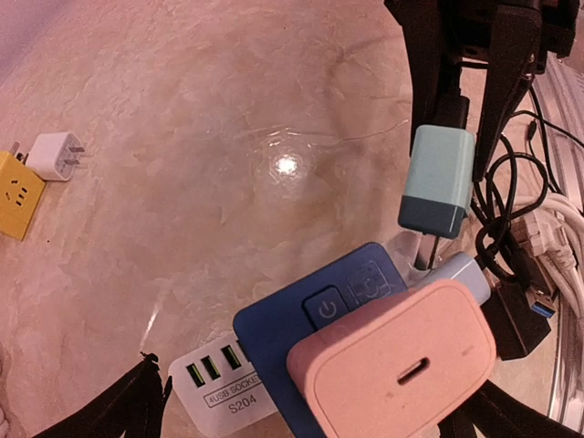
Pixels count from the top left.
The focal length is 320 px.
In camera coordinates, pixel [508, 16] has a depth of 91 mm.
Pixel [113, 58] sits 303 mm from the camera.
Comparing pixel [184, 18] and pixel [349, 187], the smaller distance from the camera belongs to pixel [349, 187].
